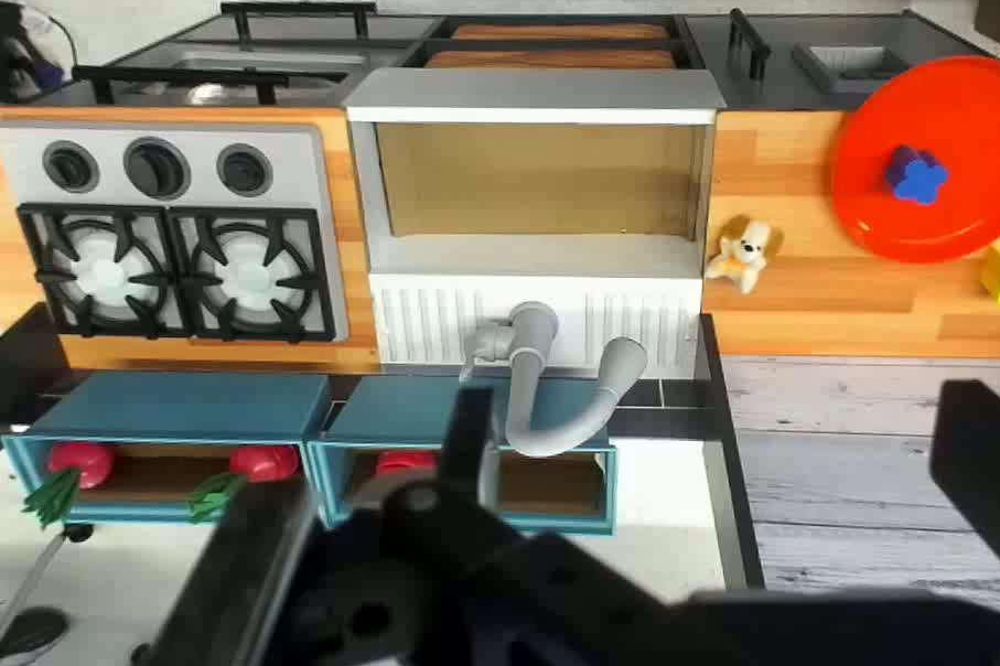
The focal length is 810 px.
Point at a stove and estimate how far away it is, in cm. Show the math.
Position in the image: (168, 233)
Edges: (18, 223), (335, 233)
Apparent span = sqrt((335 - 18)^2 + (233 - 223)^2) = 317 px
True span ≈ 30.4 cm
Distance = focal length * true span / apparent span = 810 * 30.4 / 317 = 77.7 cm
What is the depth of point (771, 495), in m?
0.66
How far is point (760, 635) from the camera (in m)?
0.09
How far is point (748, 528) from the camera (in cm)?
60.9
